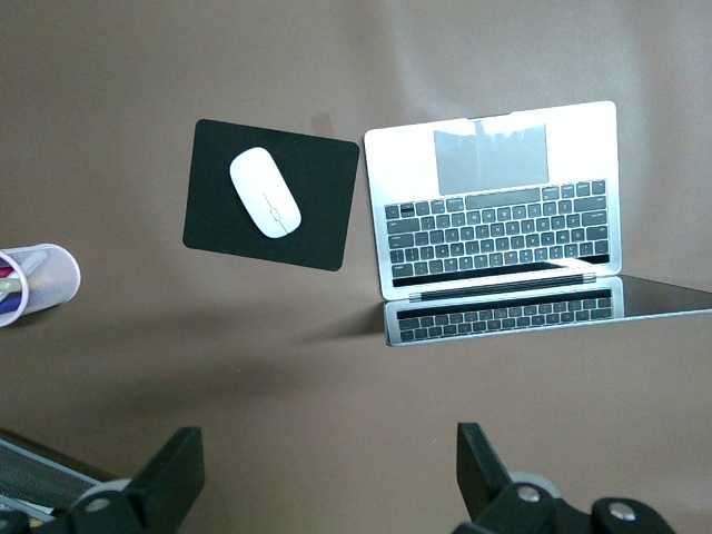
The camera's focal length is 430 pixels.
> Locate the silver-grey laptop with one point.
(488, 206)
> Give me the depth of the spot at pixel (108, 154).
54.0 cm or so.
> what depth is the spot at pixel (40, 234) at
Estimated at 55.6 cm.
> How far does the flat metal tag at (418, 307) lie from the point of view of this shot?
I can't spot any flat metal tag.
